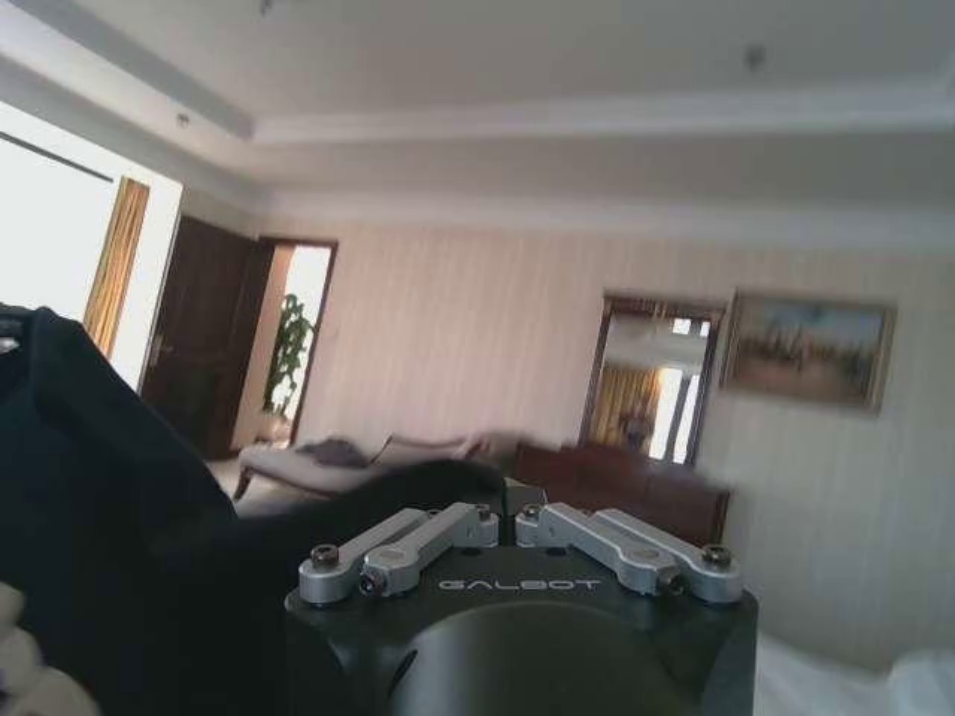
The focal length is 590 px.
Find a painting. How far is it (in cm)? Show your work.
Location: (806, 348)
Edges: (799, 401), (814, 298)
Span in pixels = sqrt((814 - 799)^2 + (401 - 298)^2) = 104 px
Physical span ≈ 57.5 cm
Depth = focal length * physical span / span in pixels = 590 * 57.5 / 104 = 326.2 cm
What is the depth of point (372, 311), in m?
4.519
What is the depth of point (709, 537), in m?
2.829
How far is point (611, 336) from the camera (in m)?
3.633
